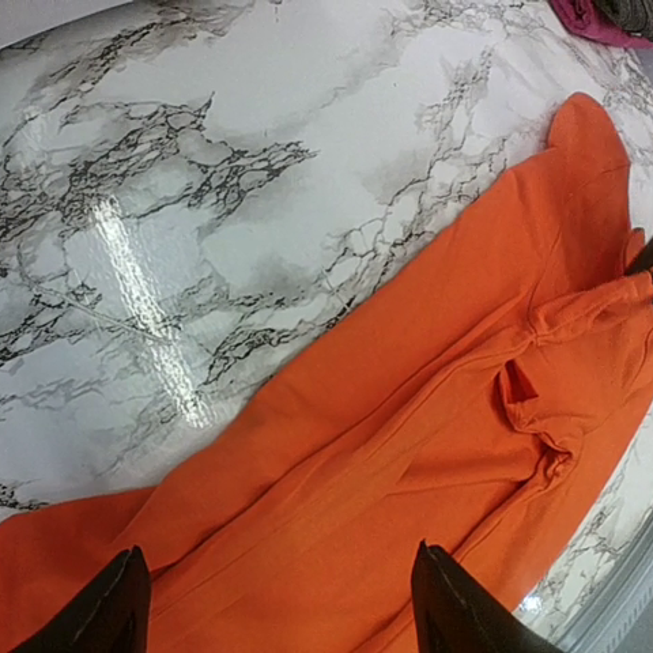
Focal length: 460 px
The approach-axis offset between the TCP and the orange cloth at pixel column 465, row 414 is 5 inches.
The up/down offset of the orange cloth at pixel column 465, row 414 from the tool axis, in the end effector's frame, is 2 inches down.
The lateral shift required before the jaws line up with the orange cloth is 4 inches right.
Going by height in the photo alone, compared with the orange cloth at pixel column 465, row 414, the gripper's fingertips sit lower.
